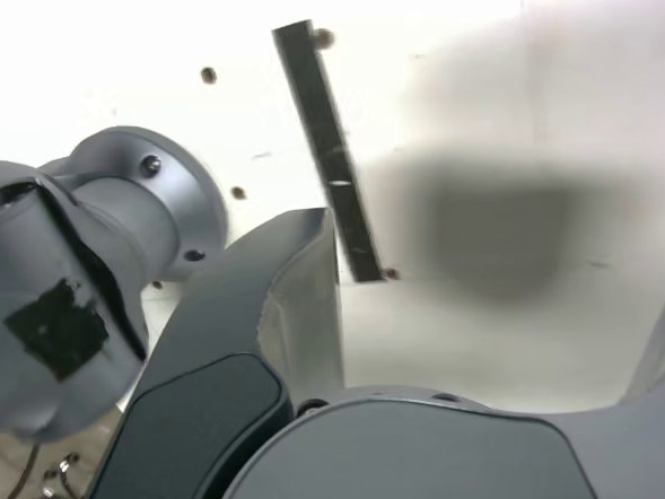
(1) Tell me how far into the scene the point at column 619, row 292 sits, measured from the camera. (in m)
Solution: roughly 0.240m
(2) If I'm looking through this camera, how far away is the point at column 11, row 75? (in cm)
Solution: roughly 25.1cm
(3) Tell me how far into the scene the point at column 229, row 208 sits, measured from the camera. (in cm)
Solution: roughly 26.8cm
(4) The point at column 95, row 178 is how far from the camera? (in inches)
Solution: roughly 9.6in
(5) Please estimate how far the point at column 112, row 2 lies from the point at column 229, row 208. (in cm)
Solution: roughly 11.9cm
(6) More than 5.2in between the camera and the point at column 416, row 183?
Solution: yep
